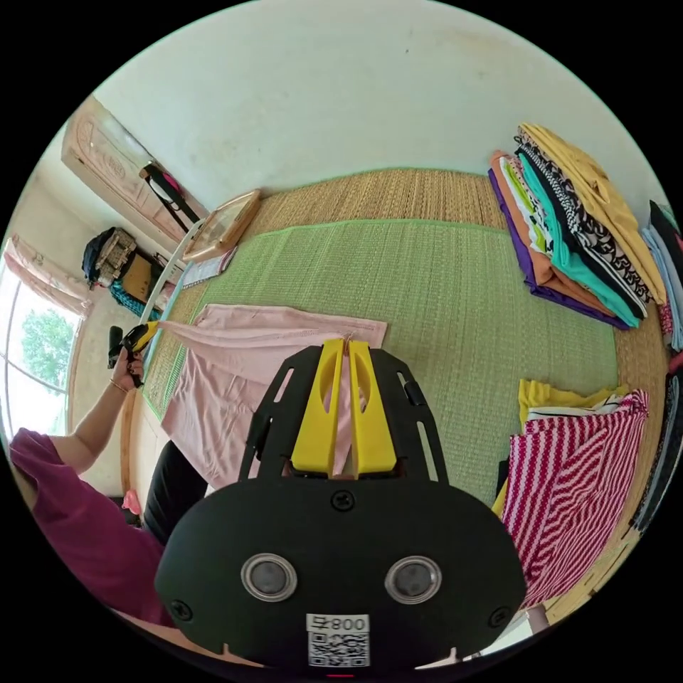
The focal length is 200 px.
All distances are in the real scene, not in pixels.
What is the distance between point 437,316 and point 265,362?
15.41 inches

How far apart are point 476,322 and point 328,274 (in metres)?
0.352

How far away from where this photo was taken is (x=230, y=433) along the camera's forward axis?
0.420 metres

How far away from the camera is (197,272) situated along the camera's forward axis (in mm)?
752

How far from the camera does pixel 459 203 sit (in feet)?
1.366

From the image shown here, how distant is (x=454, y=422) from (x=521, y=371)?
15.6 centimetres

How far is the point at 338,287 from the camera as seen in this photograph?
1.507 feet

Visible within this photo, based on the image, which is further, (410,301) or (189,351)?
(189,351)

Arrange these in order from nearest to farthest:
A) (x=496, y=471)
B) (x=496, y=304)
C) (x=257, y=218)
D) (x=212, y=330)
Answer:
(x=496, y=471) < (x=496, y=304) < (x=212, y=330) < (x=257, y=218)

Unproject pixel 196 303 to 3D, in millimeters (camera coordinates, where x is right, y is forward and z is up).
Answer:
(-625, 693, 183)

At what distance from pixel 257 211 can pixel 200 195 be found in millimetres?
513

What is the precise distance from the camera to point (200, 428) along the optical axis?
45.5 centimetres

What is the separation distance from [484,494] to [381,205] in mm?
724

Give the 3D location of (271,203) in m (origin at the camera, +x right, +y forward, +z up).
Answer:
(-0.335, 0.736, 0.651)

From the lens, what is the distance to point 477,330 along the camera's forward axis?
32.4cm

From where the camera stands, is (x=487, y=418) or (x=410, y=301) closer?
(x=487, y=418)

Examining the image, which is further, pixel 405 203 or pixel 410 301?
pixel 405 203

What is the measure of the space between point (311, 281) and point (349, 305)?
5.36 inches

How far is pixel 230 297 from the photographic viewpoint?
607 millimetres

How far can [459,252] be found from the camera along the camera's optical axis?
382mm

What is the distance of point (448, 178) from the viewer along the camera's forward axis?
0.453 m

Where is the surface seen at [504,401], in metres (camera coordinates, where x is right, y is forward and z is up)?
(0.271, 0.269, -0.092)

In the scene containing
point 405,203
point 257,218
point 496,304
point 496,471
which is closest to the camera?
point 496,471
